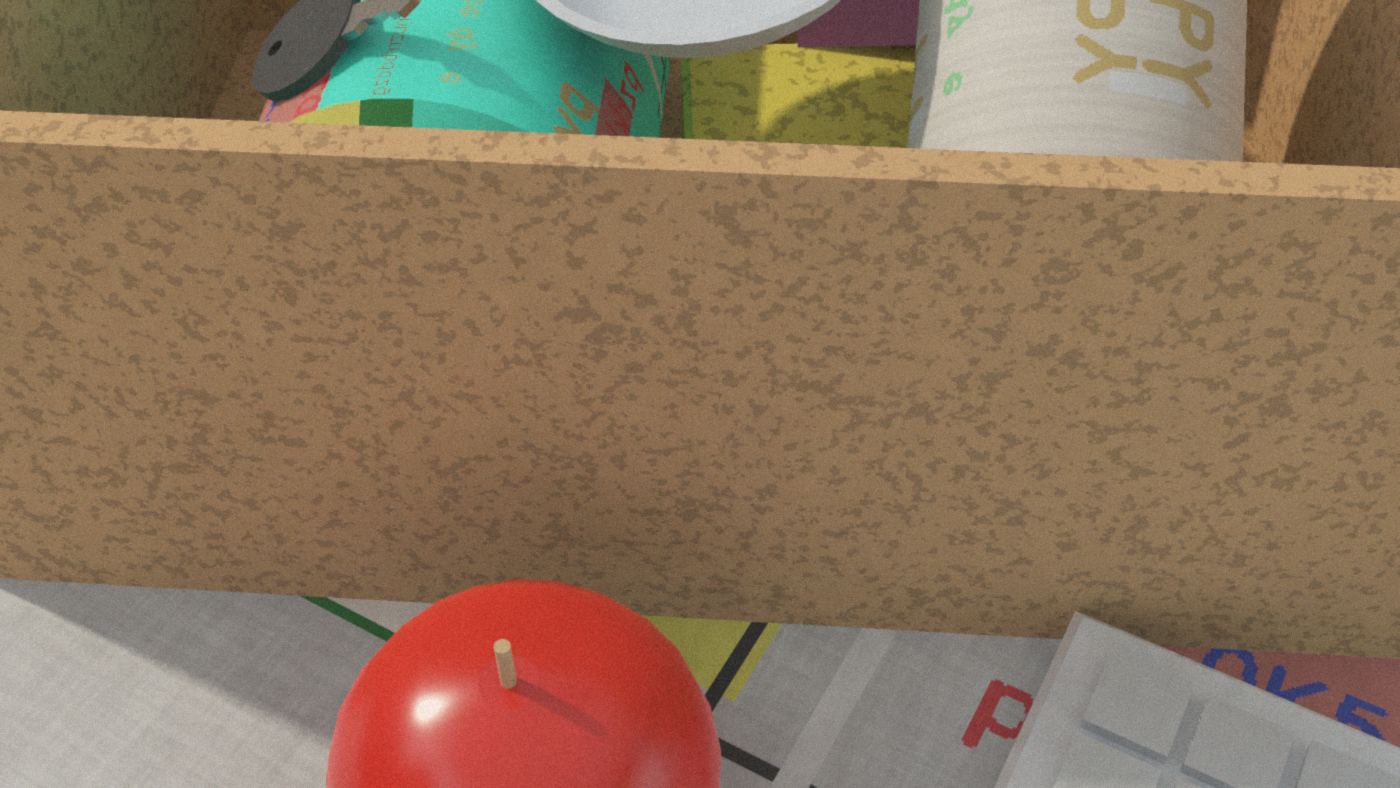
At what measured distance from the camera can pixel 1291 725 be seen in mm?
283

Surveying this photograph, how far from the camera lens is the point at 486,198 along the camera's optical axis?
0.233m

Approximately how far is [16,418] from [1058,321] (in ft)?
0.617

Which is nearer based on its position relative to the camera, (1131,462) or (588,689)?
(588,689)

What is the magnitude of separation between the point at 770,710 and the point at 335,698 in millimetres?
87

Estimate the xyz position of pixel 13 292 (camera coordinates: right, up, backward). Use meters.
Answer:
(-0.115, 0.017, -0.256)

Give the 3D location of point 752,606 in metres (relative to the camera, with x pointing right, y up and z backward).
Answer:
(0.011, -0.043, -0.311)

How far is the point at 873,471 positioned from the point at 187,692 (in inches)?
5.68

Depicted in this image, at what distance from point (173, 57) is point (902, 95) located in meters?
0.188

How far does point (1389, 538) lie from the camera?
10.99 inches

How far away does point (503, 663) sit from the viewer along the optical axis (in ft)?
0.753

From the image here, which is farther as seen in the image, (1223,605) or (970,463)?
(1223,605)

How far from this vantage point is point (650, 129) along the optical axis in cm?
33.6

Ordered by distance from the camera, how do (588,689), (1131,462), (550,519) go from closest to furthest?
(588,689), (1131,462), (550,519)

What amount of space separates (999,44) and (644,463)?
4.08 inches

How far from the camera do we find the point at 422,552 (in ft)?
0.999

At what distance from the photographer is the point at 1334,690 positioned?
303 mm

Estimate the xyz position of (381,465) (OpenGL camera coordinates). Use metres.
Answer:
(-0.059, -0.013, -0.284)

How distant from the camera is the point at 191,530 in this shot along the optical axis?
30.5 centimetres

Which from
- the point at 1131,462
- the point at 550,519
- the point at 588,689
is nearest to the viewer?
the point at 588,689

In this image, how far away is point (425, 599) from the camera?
31.7 cm

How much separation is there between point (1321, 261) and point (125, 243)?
0.187 m

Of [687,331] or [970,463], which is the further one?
[970,463]
